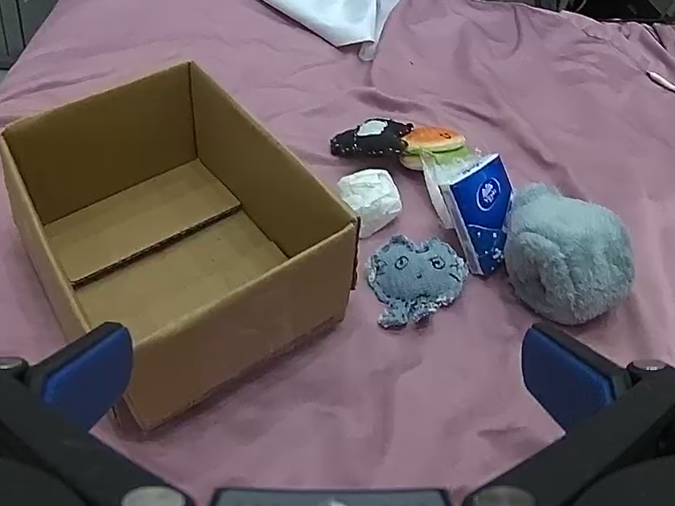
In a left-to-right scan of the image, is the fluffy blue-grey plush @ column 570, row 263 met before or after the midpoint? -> after
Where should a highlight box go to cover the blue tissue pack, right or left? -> right
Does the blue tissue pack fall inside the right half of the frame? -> yes
